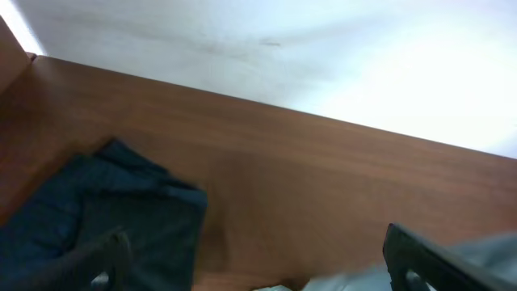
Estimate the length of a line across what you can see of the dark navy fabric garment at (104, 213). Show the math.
True size ≈ 26.9 cm
Edges: (19, 209), (202, 219)
Size in pixels = √((202 - 19)² + (219 - 209)²) = 183 px
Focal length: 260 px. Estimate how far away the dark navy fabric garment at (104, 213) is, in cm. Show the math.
Distance = focal length × true size / size in pixels = 260 × 26.9 / 183 = 38.2 cm
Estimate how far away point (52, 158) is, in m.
0.48
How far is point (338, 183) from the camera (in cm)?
57.3
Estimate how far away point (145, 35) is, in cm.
53.6
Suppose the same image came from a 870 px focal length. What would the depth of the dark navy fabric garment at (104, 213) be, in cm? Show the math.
Distance = focal length × true size / size in pixels = 870 × 26.9 / 183 = 127.9 cm
